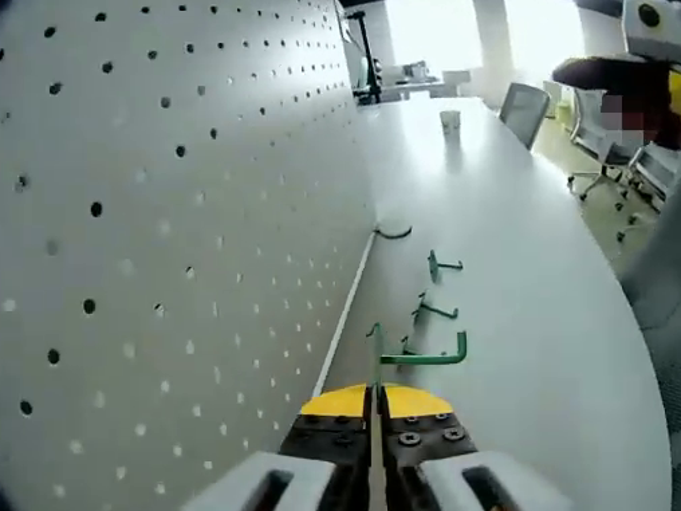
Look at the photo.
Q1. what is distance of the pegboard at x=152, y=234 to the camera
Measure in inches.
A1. 4.0 in

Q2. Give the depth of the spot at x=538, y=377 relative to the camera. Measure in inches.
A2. 7.7 in

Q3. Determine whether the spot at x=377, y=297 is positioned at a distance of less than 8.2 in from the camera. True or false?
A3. false

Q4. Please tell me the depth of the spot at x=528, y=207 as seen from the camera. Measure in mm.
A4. 403 mm

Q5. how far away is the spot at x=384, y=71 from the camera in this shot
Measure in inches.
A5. 129.9 in

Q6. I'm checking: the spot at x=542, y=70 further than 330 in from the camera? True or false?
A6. false

